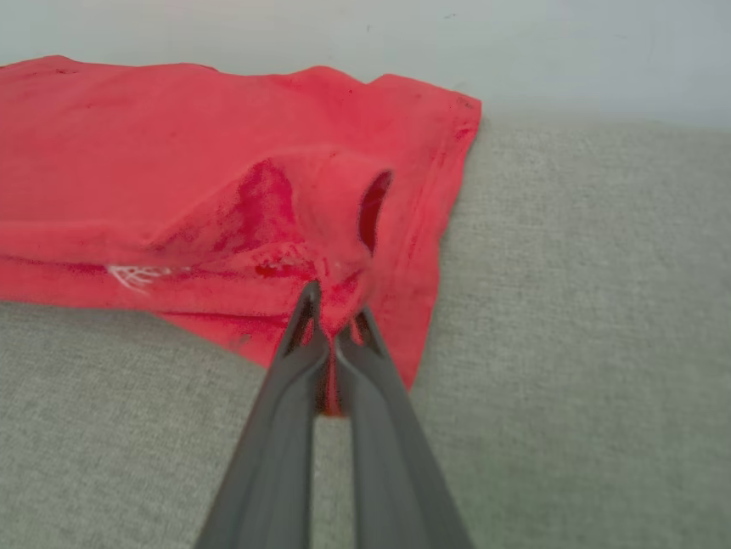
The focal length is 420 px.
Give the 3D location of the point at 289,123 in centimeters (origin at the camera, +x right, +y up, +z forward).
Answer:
(-4.2, 8.3, 22.5)

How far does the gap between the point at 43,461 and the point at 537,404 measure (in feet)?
0.554

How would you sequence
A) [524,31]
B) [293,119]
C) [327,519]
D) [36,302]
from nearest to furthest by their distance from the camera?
[327,519], [36,302], [293,119], [524,31]

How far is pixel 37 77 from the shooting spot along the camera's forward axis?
27.4cm

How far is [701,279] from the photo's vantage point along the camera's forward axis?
174mm

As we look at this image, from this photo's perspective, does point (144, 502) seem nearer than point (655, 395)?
Yes

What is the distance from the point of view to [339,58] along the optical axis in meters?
0.381

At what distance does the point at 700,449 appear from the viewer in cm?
13.7

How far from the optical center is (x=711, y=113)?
14.84 inches

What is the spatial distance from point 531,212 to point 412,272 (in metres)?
0.069

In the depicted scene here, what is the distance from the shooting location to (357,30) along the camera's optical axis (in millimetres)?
361

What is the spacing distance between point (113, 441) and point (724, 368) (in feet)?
0.703

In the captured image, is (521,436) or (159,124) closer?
(521,436)

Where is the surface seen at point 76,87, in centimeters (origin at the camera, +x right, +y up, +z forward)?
(-19.6, 12.8, 26.0)

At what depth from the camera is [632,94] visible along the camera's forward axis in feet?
1.233

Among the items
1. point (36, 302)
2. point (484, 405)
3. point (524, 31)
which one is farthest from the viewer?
point (524, 31)

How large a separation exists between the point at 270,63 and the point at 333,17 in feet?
0.253

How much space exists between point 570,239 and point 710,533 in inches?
4.33

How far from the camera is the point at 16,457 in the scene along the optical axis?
13.0cm

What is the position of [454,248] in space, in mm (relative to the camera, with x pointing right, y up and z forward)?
(38, 11, 182)

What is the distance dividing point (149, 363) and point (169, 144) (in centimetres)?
12.9

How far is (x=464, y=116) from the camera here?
0.236 metres

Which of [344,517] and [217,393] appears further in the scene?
[217,393]
